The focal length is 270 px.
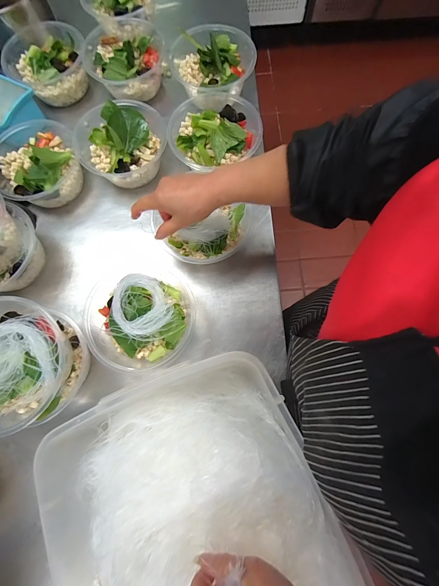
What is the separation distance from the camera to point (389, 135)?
0.797ft

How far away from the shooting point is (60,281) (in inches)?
19.78

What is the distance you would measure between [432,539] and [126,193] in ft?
1.974

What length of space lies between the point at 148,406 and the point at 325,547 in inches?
9.98

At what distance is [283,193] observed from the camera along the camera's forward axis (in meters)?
0.340

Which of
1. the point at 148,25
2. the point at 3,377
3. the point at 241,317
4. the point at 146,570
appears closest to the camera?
the point at 146,570

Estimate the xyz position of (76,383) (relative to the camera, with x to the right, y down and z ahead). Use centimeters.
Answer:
(-22.1, 14.0, 42.4)

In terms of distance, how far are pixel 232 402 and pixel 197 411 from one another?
2.01 inches

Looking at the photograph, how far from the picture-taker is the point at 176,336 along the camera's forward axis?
41.7 centimetres

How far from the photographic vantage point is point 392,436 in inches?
7.01

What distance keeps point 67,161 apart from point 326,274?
1123 mm

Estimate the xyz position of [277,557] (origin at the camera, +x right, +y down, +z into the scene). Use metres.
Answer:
(0.059, 0.269, 0.279)

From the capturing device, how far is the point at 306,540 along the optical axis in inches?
11.53

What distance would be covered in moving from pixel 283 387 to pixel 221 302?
0.171 m

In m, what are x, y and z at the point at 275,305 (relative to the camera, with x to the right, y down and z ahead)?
(0.098, 0.022, 0.479)

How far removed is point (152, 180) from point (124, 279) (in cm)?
25.2

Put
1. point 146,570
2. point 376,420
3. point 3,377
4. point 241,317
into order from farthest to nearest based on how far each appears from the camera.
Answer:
point 241,317, point 3,377, point 146,570, point 376,420

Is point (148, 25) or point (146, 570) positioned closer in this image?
point (146, 570)

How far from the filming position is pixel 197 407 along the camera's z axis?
0.360m

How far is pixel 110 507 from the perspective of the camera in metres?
0.300

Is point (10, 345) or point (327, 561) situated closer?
point (327, 561)

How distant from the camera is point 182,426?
34.2 cm
